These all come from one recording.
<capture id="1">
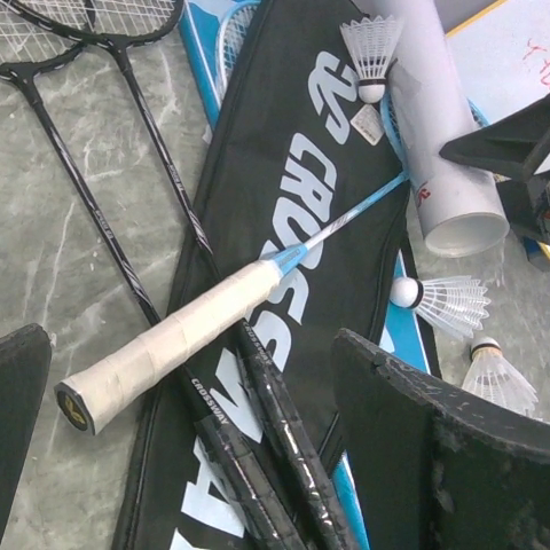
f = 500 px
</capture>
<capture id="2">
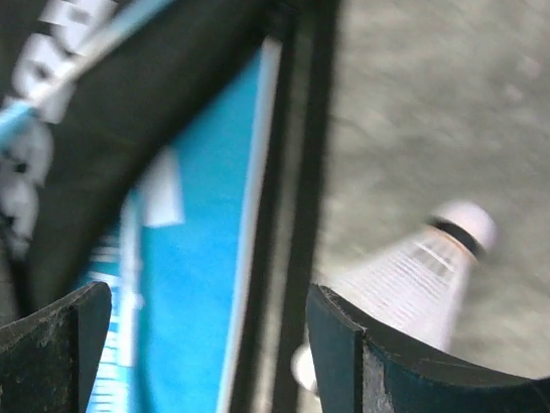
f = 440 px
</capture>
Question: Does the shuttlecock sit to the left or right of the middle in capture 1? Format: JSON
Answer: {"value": "right"}

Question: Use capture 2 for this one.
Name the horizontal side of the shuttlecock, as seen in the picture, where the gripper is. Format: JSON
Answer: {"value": "left"}

